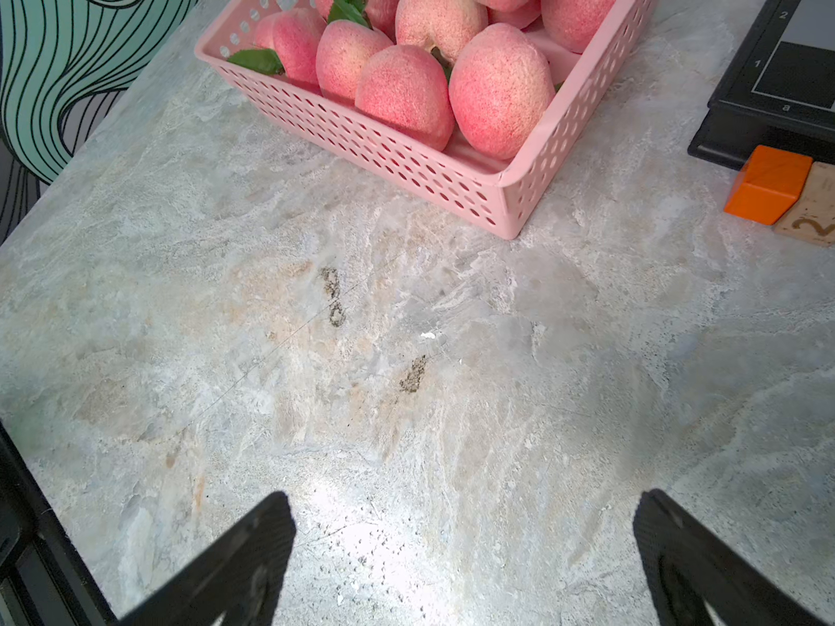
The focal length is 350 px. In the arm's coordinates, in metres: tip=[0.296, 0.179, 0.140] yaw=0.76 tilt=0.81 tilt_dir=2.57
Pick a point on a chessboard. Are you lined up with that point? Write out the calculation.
Chessboard: at (833, 87)
Where the gripper would land if lowered straight down: (509, 468)
Gap right in the image ≈ 0.199 m
Gap up in the image ≈ 0.199 m
Image right, in the arm's axes = (cos(yaw), sin(yaw)) = (cos(0.76), sin(0.76)) = (0.725, 0.689)
Image up, in the arm's axes = (-sin(yaw), cos(yaw)) = (-0.689, 0.725)
Move = gap right * image right + gap up * image up = 0.199 * (0.725, 0.689) + 0.199 * (-0.689, 0.725) = (0.007, 0.281) m
Goal = tip + move = (0.296, 0.179) + (0.007, 0.281) = (0.303, 0.460) m
Length of the move = sqrt(0.007^2 + 0.281^2) = 0.281 m
Lined up (within 0.02 m)? 0.281 >= 0.02, so no
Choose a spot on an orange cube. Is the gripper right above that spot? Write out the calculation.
Orange cube: at (767, 190)
Where the gripper would land if lowered straight down: (509, 468)
Gap right in the image ≈ 0.160 m
Gap up in the image ≈ 0.148 m
Image right, in the arm's axes = (cos(yaw), sin(yaw)) = (cos(0.76), sin(0.76)) = (0.725, 0.689)
Image up, in the arm's axes = (-sin(yaw), cos(yaw)) = (-0.689, 0.725)
Move = gap right * image right + gap up * image up = 0.160 * (0.725, 0.689) + 0.148 * (-0.689, 0.725) = (0.014, 0.218) m
Goal = tip + move = (0.296, 0.179) + (0.014, 0.218) = (0.310, 0.397) m
Length of the move = sqrt(0.014^2 + 0.218^2) = 0.218 m
Lined up (within 0.02 m)? 0.218 >= 0.02, so no
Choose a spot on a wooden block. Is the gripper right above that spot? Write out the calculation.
Wooden block: at (830, 209)
Where the gripper would land if lowered straight down: (509, 468)
Gap right in the image ≈ 0.185 m
Gap up in the image ≈ 0.131 m
Image right, in the arm's axes = (cos(yaw), sin(yaw)) = (cos(0.76), sin(0.76)) = (0.725, 0.689)
Image up, in the arm's axes = (-sin(yaw), cos(yaw)) = (-0.689, 0.725)
Move = gap right * image right + gap up * image up = 0.185 * (0.725, 0.689) + 0.131 * (-0.689, 0.725) = (0.044, 0.222) m
Goal = tip + move = (0.296, 0.179) + (0.044, 0.222) = (0.340, 0.401) m
Length of the move = sqrt(0.044^2 + 0.222^2) = 0.226 m
Lined up (within 0.02 m)? 0.226 >= 0.02, so no
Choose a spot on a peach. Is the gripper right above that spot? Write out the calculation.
Peach: at (499, 83)
Where the gripper would land if lowered straight down: (509, 468)
Gap right in the image ≈ 0.008 m, ignoring height (the point only appears left of the landing spot because of the viewpoint)
Gap up in the image ≈ 0.224 m
Image right, in the arm's axes = (cos(yaw), sin(yaw)) = (cos(0.76), sin(0.76)) = (0.725, 0.689)
Image up, in the arm's axes = (-sin(yaw), cos(yaw)) = (-0.689, 0.725)
Move = gap right * image right + gap up * image up = 0.008 * (0.725, 0.689) + 0.224 * (-0.689, 0.725) = (-0.149, 0.168) m
Goal = tip + move = (0.296, 0.179) + (-0.149, 0.168) = (0.147, 0.347) m
Length of the move = sqrt((-0.149)^2 + 0.168^2) = 0.225 m
Lined up (within 0.02 m)? 0.225 >= 0.02, so no
